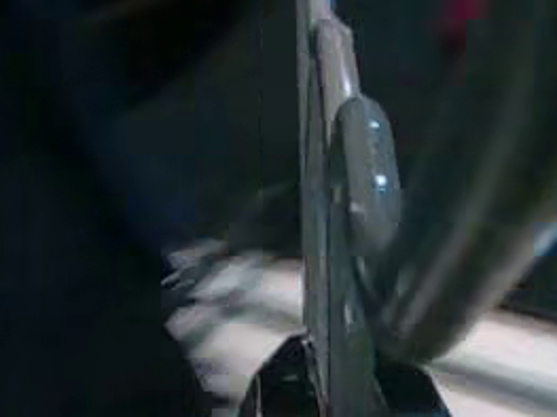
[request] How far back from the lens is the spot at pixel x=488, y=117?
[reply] 6.5 cm
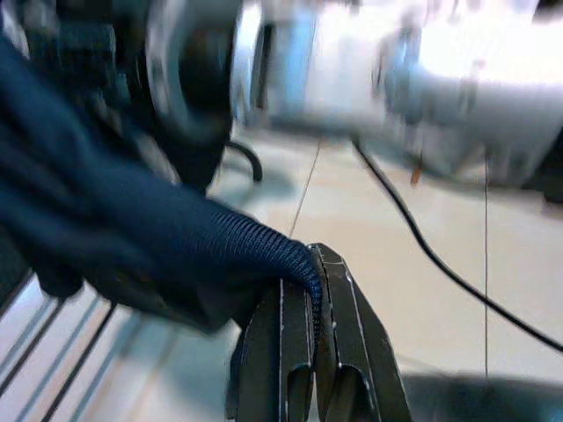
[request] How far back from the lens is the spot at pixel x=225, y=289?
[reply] 9.5 cm
